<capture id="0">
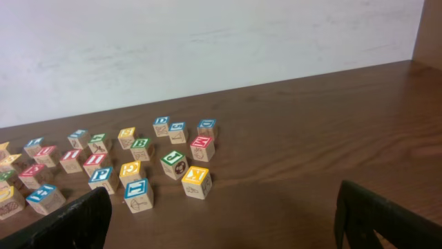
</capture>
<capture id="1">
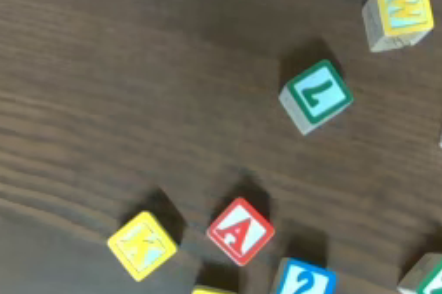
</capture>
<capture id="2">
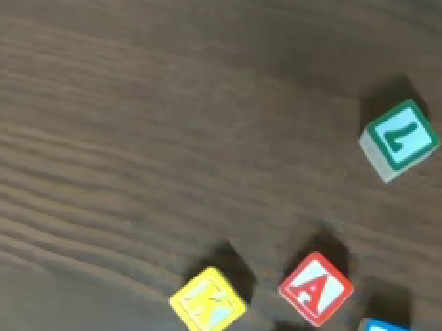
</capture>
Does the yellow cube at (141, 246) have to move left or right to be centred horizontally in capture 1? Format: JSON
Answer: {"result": "right"}
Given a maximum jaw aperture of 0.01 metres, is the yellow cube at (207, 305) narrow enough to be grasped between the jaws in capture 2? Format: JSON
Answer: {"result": false}
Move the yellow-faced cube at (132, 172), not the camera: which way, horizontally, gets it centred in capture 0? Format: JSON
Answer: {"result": "right"}
